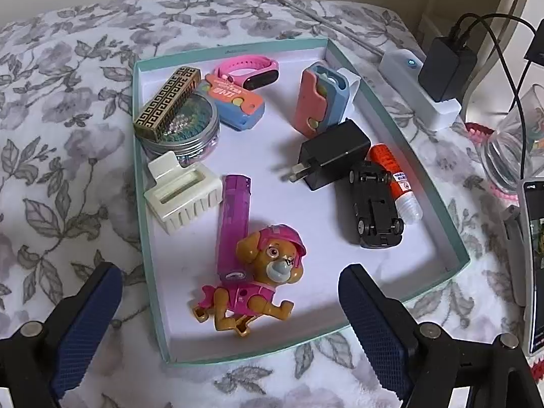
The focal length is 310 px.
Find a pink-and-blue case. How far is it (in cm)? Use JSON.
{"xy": [323, 97], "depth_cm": 23.7}
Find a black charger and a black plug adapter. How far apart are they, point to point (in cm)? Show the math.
Black charger: at (447, 66), depth ~ 24.1 cm
Black plug adapter: at (333, 153), depth ~ 22.0 cm
Gap in the image plane ~ 17.1 cm
Depth gap = 24.1 - 22.0 = 2.1 cm
Distance = sqrt(gap in the image plane**2 + depth gap**2) = sqrt(17.1**2 + 2.1**2) = 17.2 cm
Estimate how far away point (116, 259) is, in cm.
22.1
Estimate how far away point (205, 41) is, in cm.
37.8
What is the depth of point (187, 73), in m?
0.260
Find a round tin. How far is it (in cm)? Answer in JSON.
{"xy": [187, 127], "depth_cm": 24.9}
